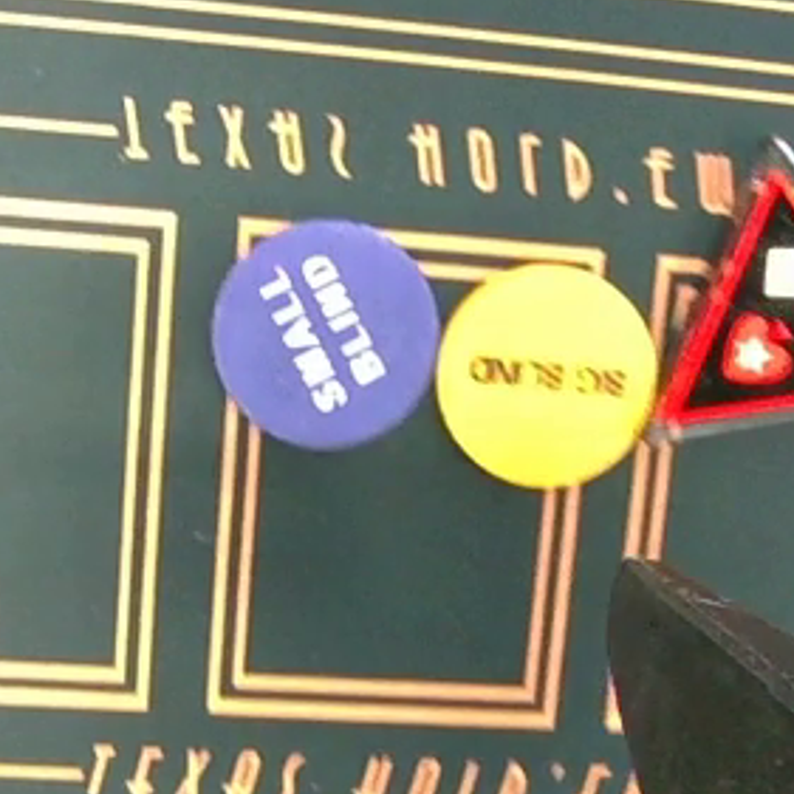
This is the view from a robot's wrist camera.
<question>With zero at the image's left edge, would a horizontal ruler reading at the yellow big-blind disc at column 546, row 374 exceed one at the blue small-blind disc at column 323, row 332? Answer in JSON.</question>
<answer>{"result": "yes"}</answer>
<question>After mirroring the image horizontally, which of the two has the smaller x coordinate, the blue small-blind disc at column 323, row 332 or the yellow big-blind disc at column 546, row 374? Answer in JSON.</question>
<answer>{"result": "the yellow big-blind disc"}</answer>
